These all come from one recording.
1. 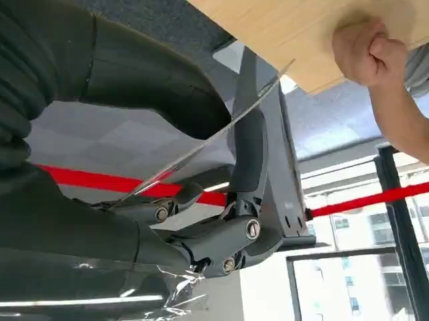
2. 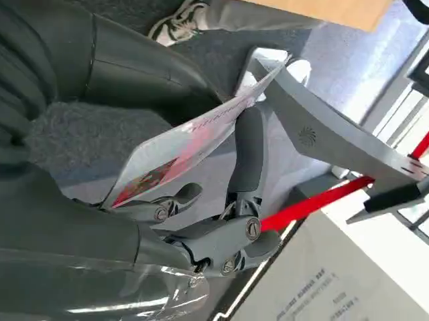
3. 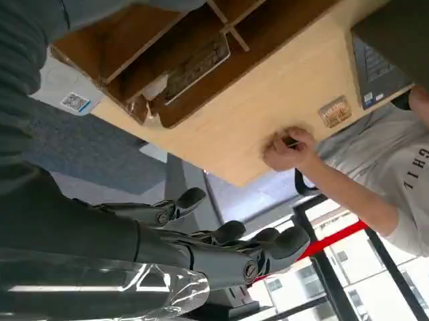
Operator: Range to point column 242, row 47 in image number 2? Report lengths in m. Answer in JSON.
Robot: {"estimate_m": 1.44}
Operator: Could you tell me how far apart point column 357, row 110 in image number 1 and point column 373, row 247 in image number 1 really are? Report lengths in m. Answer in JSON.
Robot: {"estimate_m": 1.73}
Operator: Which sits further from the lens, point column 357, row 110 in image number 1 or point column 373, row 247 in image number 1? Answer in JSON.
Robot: {"estimate": "point column 373, row 247 in image number 1"}
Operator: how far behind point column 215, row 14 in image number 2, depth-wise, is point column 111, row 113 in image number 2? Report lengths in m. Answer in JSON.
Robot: {"estimate_m": 0.19}
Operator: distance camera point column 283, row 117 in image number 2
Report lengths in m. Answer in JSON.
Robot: {"estimate_m": 1.42}
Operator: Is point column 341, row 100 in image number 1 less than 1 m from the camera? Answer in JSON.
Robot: {"estimate": false}
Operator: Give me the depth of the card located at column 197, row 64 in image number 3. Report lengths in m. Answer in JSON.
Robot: {"estimate_m": 0.21}
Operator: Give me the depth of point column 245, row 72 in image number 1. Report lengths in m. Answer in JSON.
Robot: {"estimate_m": 1.37}
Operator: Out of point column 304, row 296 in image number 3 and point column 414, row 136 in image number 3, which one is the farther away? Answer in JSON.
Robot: {"estimate": "point column 304, row 296 in image number 3"}
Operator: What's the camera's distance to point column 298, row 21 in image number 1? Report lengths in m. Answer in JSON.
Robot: {"estimate_m": 0.38}
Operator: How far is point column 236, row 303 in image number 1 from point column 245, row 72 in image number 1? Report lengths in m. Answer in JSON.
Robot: {"estimate_m": 2.40}
